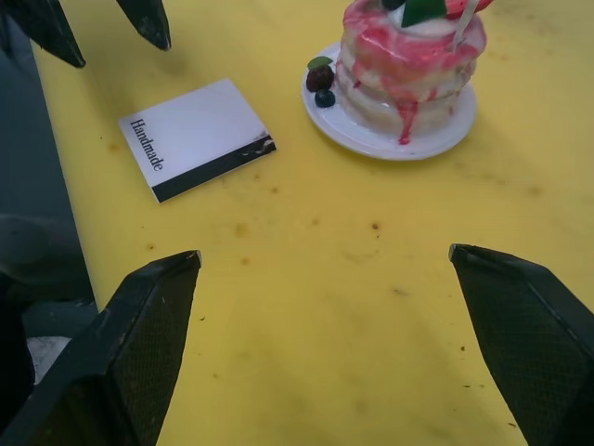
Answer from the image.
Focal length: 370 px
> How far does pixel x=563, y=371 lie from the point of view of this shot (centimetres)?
6.2 cm
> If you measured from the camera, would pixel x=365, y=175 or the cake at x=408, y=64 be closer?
the cake at x=408, y=64
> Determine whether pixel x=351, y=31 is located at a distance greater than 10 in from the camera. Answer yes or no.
no
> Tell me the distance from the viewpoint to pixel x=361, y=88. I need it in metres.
0.220 m
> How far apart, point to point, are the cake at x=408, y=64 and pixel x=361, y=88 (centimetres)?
3.4 cm
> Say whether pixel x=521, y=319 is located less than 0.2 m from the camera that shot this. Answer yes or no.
yes
